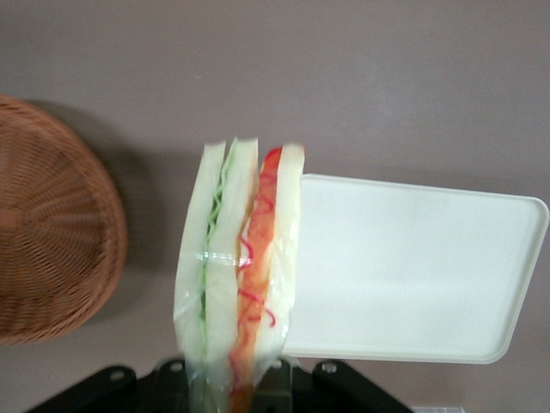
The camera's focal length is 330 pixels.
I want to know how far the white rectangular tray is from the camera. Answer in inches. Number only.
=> 18.6
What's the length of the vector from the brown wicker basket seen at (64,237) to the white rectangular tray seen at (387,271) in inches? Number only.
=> 16.9
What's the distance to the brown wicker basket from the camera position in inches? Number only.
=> 16.3
